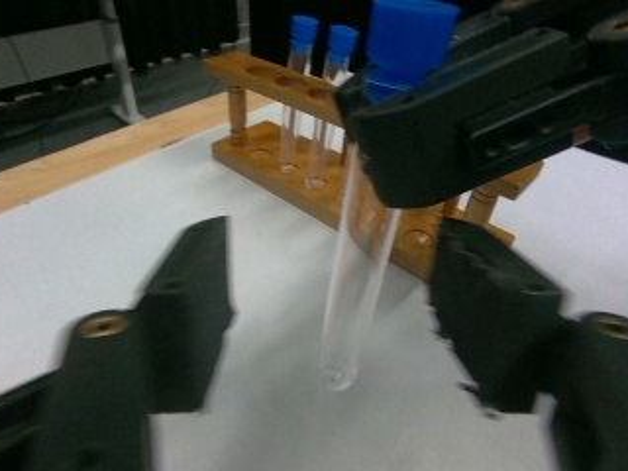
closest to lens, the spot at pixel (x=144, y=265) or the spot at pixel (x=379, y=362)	The spot at pixel (x=379, y=362).
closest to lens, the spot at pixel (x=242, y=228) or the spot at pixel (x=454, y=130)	The spot at pixel (x=454, y=130).
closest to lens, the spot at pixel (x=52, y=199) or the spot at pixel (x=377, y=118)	The spot at pixel (x=377, y=118).
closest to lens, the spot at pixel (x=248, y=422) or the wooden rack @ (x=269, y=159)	The spot at pixel (x=248, y=422).
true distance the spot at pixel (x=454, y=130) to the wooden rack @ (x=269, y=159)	11.0 inches.
